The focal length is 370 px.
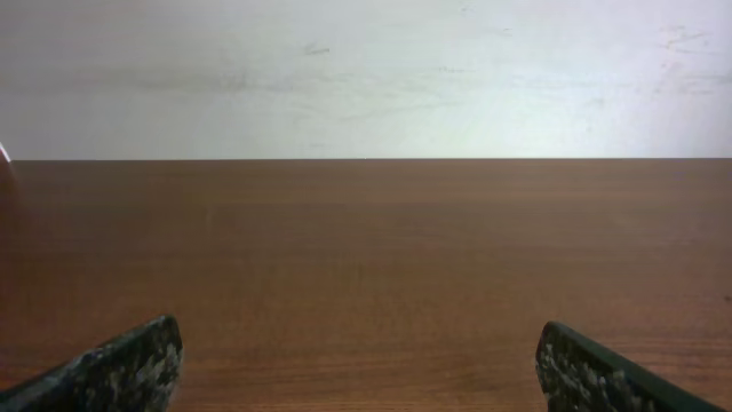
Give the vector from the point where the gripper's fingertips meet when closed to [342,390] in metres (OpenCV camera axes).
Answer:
(-0.016, 0.098, 0.170)

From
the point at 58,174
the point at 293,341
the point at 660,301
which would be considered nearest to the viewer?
the point at 293,341

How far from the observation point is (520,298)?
347mm

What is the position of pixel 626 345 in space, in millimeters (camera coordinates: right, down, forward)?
(213, 113, 302)

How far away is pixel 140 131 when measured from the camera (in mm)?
596

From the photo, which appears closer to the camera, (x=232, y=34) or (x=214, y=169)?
(x=232, y=34)

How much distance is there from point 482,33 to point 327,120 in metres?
0.264

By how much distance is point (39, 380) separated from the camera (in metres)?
0.061

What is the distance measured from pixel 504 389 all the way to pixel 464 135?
43.2 centimetres

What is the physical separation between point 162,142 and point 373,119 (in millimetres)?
347

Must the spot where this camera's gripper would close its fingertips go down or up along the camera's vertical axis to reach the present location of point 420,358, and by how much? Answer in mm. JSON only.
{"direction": "down", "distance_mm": 85}

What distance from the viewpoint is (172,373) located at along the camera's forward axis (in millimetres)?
90

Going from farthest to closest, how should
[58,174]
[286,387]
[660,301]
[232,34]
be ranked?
[58,174] → [232,34] → [660,301] → [286,387]

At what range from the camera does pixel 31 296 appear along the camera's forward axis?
0.343 metres

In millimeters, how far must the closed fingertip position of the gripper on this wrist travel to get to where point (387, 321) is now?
237

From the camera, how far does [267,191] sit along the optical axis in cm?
52.6

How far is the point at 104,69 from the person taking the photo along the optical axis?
0.549 meters

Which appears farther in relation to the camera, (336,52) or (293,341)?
(336,52)

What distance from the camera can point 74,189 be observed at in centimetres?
52.9

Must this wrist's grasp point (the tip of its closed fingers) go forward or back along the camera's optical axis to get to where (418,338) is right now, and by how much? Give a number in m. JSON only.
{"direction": "forward", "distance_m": 0.211}

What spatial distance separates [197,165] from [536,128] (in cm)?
56.1

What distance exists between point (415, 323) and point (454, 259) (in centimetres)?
10.3

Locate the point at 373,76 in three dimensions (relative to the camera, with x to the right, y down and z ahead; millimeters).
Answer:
(10, -198, 564)

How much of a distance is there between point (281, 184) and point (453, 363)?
35.6cm

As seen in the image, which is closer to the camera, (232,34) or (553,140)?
(232,34)

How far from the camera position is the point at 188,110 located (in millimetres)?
582

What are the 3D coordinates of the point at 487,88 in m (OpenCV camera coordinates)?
(0.189, -0.184, 0.577)
